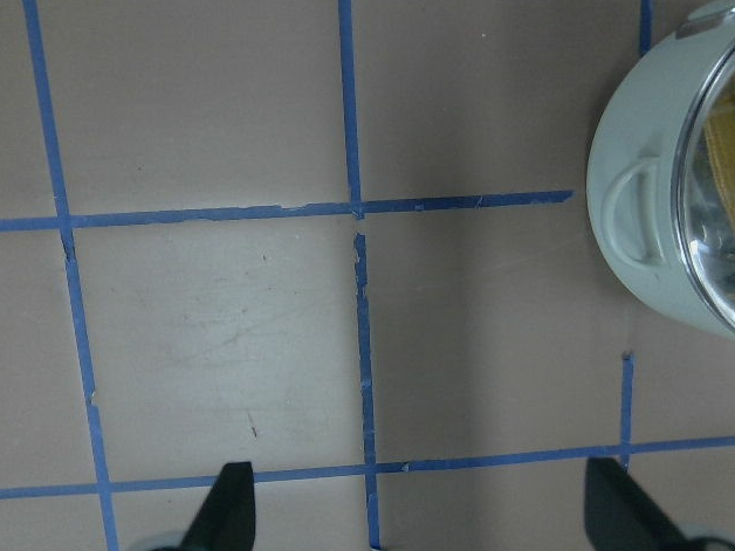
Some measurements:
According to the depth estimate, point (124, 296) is 460 mm from the camera.
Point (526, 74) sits 446 mm from the camera.
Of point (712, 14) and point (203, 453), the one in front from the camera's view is point (712, 14).
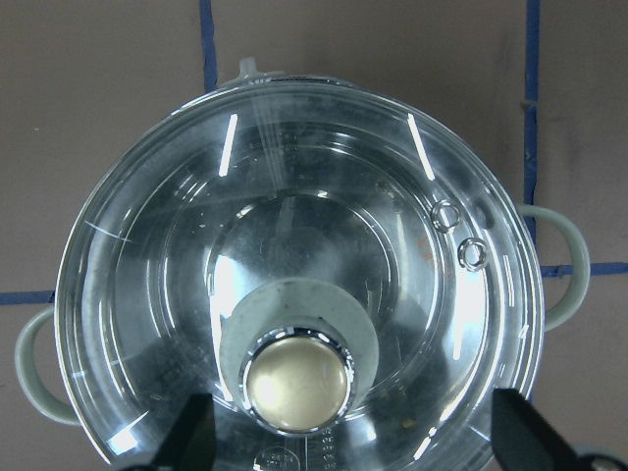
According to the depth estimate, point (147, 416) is 239 mm from the camera.
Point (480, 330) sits 241 mm from the camera.
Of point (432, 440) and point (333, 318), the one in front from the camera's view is point (333, 318).
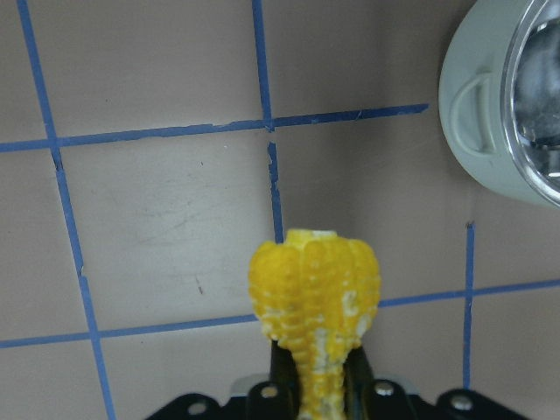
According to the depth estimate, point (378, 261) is 492 mm from the camera.
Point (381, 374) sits 526 mm from the camera.
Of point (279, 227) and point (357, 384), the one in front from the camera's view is point (357, 384).
